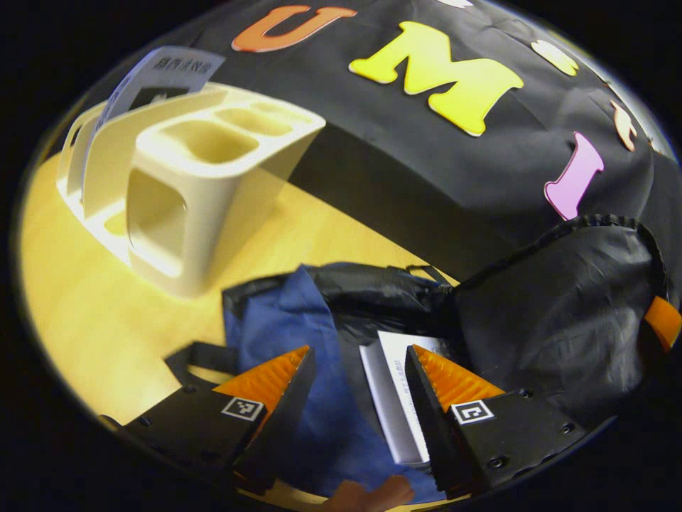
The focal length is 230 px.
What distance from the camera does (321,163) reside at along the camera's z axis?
1.439 ft

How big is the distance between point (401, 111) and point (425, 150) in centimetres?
11.0

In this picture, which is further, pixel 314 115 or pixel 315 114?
pixel 315 114

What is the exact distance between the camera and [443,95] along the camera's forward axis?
0.329 metres

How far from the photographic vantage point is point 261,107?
21.8cm

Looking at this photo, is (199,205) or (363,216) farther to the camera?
(363,216)

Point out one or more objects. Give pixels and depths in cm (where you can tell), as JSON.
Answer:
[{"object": "white book", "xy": [398, 390]}, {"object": "cream bookshelf", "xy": [199, 177], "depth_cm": 10.3}, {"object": "wooden table", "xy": [99, 313]}, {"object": "blue schoolbag", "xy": [313, 335]}]

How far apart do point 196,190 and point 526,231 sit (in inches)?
25.25

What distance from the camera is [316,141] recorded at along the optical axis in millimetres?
412

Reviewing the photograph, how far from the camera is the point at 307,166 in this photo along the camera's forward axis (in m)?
0.444

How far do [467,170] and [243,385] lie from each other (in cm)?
52.9

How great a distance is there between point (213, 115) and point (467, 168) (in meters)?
0.471

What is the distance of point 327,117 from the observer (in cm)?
38.6

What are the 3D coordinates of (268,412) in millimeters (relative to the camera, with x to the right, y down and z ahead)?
(-32, 70, 67)

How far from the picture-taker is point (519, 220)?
42.5cm

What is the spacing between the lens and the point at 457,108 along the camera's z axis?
0.338m

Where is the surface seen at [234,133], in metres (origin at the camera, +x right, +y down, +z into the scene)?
(-0.119, -0.150, 0.193)

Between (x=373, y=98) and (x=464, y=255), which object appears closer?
(x=373, y=98)
